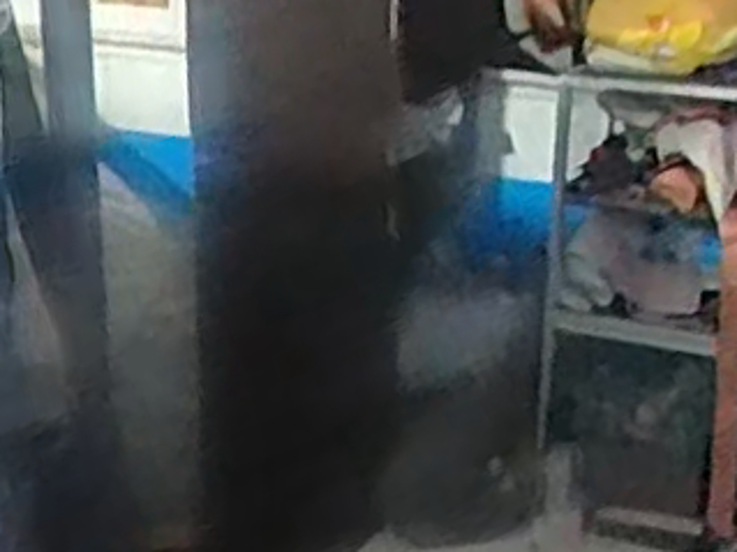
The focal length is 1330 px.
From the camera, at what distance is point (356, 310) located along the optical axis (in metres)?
1.808

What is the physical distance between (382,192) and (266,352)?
1.002 feet

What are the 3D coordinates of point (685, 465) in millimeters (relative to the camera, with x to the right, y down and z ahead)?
(404, 242, 1700)

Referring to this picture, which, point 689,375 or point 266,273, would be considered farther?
point 266,273

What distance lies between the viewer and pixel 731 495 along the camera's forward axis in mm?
1680

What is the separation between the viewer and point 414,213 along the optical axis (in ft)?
5.672

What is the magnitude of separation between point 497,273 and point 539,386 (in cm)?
16.0

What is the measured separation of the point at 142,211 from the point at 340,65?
381 mm

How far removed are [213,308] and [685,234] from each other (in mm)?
653

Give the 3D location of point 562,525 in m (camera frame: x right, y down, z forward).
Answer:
(0.245, 0.315, 1.673)

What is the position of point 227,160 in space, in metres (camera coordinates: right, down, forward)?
(-0.195, -0.159, 1.829)

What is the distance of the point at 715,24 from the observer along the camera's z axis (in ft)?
5.165

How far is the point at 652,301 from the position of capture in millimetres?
1646

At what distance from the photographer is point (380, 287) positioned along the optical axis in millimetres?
1772

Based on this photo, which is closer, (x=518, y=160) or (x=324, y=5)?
(x=324, y=5)

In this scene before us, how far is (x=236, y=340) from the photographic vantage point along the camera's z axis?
1873mm

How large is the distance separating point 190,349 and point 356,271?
0.934 ft

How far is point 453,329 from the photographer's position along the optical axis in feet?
5.776

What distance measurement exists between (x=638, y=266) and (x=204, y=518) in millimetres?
733

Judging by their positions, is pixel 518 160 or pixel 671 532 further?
pixel 518 160

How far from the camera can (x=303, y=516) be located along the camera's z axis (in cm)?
189.2
